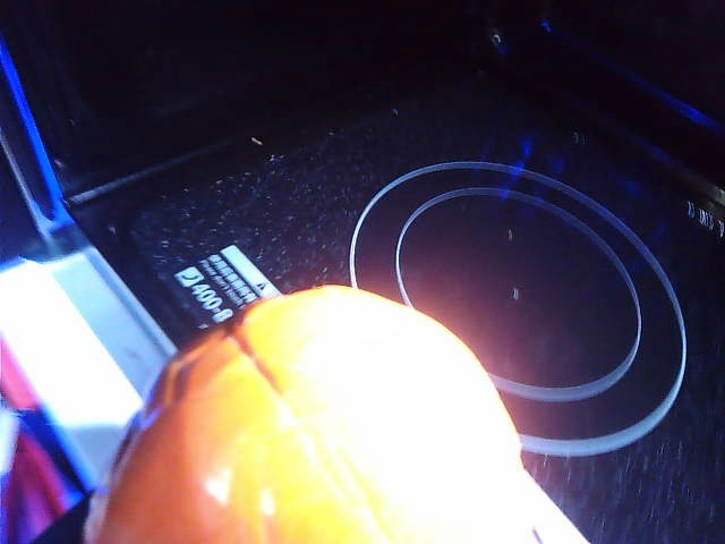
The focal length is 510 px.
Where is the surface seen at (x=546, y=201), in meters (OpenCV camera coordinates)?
(0.101, -0.039, 0.292)

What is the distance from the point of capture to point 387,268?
0.795ft

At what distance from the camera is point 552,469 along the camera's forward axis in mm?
192

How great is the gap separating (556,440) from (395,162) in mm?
167

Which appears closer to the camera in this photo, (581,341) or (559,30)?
(581,341)

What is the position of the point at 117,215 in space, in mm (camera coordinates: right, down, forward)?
(-114, -25, 234)

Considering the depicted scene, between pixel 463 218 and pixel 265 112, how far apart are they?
0.405 feet

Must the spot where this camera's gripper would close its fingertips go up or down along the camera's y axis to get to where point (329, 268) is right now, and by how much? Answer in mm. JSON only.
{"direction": "up", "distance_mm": 38}

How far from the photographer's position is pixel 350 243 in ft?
0.815

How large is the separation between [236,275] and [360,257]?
0.189ft

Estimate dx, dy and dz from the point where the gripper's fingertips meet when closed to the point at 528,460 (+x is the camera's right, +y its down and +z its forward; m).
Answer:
(0.068, 0.034, 0.098)

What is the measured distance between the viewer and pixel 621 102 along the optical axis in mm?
337

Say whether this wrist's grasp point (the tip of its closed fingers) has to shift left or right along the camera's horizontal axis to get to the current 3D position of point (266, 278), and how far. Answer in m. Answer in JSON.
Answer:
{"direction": "left", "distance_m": 0.036}

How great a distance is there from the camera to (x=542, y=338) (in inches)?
9.11

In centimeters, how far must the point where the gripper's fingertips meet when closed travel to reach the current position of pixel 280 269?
14.5

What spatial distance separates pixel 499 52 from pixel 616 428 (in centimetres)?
27.5

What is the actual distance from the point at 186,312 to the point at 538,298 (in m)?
0.160

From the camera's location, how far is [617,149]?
1.093ft

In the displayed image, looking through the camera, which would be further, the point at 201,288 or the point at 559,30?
the point at 559,30

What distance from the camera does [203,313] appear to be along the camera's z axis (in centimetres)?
21.2

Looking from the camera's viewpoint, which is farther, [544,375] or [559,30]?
[559,30]

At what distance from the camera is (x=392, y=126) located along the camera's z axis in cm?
31.1

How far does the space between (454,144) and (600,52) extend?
123mm

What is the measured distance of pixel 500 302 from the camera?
24.1cm

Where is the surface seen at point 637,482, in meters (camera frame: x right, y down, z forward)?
(0.098, 0.078, 0.190)
